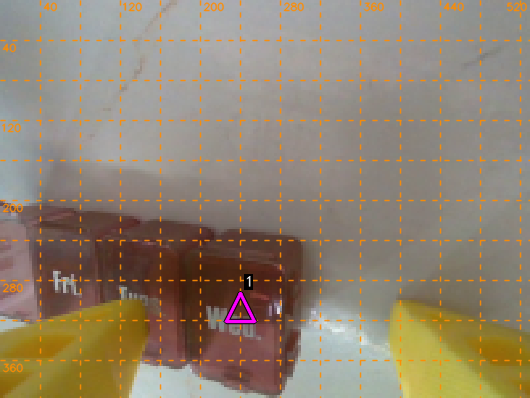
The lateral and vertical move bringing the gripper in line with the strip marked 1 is 0.7 centimeters left and 1.2 centimeters up.
